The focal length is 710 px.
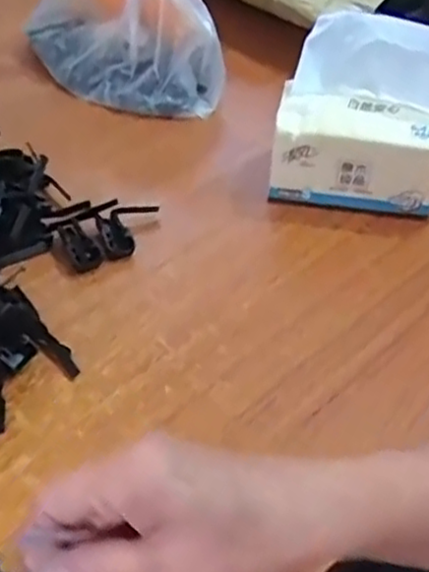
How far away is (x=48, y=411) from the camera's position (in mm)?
422

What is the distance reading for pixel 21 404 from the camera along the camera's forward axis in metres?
0.426

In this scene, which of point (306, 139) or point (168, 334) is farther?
point (306, 139)

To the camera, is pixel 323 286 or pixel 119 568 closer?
pixel 119 568

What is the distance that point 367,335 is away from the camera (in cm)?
47.2

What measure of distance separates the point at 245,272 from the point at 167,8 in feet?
0.908

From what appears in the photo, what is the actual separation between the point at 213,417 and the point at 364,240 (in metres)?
0.203

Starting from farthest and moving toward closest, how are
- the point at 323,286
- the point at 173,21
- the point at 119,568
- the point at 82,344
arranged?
1. the point at 173,21
2. the point at 323,286
3. the point at 82,344
4. the point at 119,568

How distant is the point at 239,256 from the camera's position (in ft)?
1.726

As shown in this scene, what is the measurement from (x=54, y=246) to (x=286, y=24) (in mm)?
445

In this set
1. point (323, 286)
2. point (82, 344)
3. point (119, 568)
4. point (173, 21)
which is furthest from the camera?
point (173, 21)

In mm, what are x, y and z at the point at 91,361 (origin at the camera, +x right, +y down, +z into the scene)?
(-76, 47, 446)

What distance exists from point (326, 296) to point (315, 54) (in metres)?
0.195

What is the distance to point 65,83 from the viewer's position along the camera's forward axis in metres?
0.703

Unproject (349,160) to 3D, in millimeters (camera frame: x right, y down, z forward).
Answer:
(103, -96, 538)

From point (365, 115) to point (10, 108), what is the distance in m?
0.330

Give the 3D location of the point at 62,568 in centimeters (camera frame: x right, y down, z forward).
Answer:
(-6.0, 11.2, 28.9)

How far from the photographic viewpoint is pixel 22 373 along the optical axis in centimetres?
44.3

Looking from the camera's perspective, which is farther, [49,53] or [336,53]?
[49,53]

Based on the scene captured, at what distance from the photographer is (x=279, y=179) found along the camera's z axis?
559 mm

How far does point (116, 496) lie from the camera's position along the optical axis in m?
0.283

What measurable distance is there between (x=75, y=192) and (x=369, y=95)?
0.820 feet

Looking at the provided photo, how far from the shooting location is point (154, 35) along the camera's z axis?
0.654 metres
